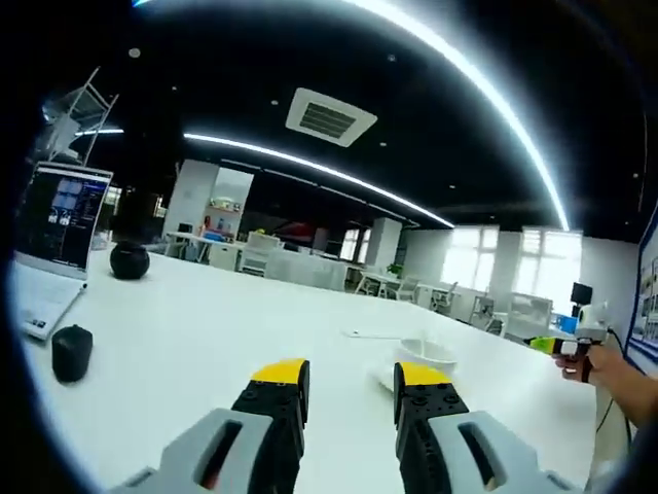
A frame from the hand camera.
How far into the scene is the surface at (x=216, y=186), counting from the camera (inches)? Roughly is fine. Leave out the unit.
129

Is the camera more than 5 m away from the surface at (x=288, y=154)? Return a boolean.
false

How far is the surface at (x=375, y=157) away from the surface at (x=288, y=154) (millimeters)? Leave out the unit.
1593

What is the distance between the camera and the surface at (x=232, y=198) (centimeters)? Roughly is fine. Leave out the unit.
346

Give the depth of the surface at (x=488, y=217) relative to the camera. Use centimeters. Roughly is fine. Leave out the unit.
404

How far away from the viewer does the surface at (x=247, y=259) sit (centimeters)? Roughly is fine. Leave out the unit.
276

